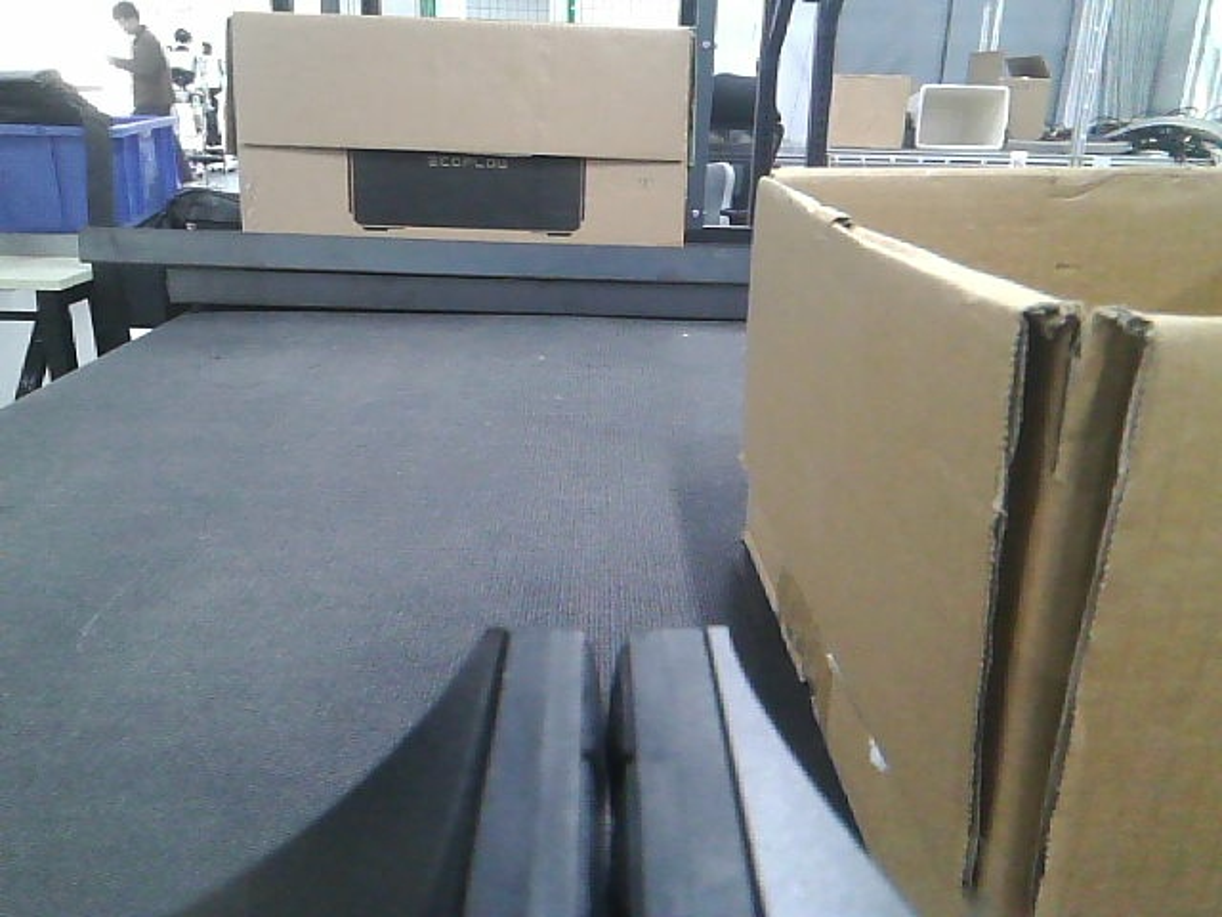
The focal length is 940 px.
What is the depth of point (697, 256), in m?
1.00
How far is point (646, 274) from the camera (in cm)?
100.9
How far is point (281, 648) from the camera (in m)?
0.42
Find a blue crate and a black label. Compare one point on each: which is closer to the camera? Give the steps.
Blue crate: at (42, 176), depth ≈ 149.6 cm
Black label: at (468, 195), depth ≈ 100.5 cm
Comparison: 100.5 < 149.6
Answer: black label
